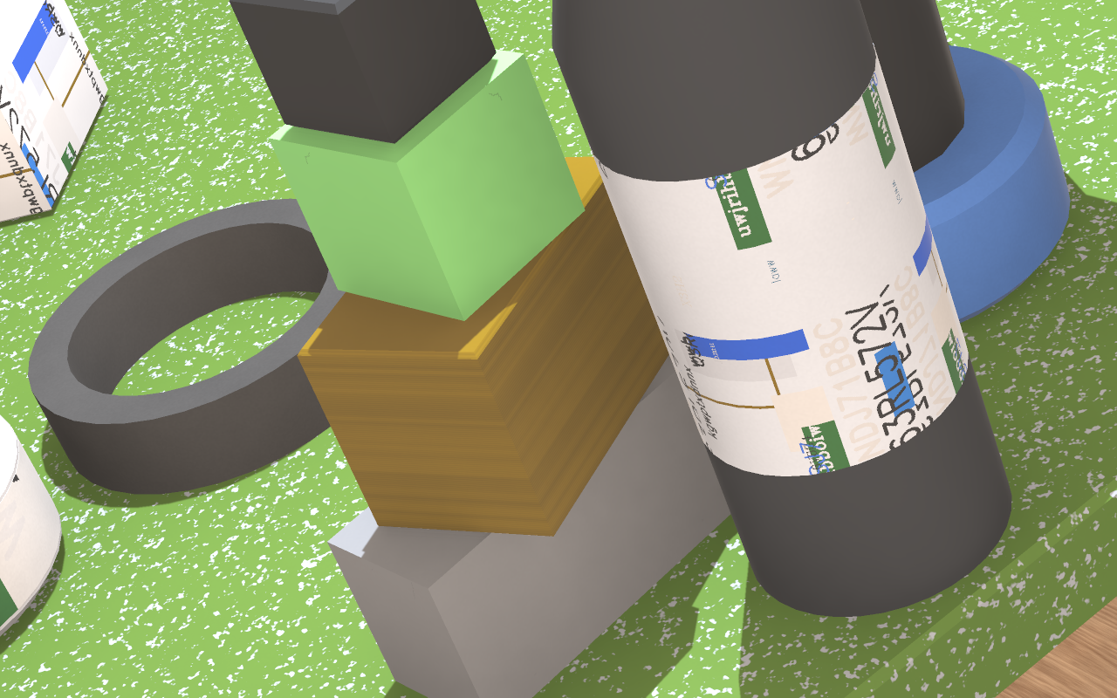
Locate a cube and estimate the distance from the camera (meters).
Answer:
(438, 195), 0.550 meters

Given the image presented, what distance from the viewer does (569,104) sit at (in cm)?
81.7

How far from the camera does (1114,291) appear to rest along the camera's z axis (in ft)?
2.15

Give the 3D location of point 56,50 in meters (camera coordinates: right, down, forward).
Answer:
(-0.163, -0.097, 0.895)

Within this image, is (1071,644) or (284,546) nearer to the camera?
(284,546)

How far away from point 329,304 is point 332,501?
0.06 meters

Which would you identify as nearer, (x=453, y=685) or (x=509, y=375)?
(x=509, y=375)

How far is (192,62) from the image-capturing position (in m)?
0.93

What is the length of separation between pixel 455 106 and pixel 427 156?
0.042 feet

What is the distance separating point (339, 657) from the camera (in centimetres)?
63.9

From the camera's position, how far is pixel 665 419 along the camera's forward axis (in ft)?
2.01

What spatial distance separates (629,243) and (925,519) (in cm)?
8.7

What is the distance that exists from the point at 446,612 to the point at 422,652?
23mm

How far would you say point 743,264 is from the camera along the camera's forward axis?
54.0 centimetres

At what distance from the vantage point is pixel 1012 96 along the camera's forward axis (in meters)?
0.67

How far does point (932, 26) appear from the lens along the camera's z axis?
65.1cm

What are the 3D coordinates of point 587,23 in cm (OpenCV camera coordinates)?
(0.6, -6.2, 52.3)

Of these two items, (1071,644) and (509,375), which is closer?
(509,375)
